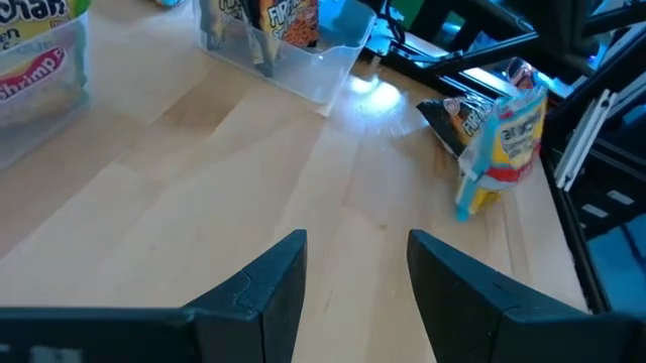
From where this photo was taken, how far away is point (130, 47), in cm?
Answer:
34.4 cm.
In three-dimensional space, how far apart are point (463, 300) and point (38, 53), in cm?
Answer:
27.8 cm.
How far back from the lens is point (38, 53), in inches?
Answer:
8.2 in.
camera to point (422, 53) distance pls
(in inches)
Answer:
21.3 in.
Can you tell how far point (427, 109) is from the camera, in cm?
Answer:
42.8 cm.
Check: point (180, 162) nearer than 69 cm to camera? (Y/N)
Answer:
Y.
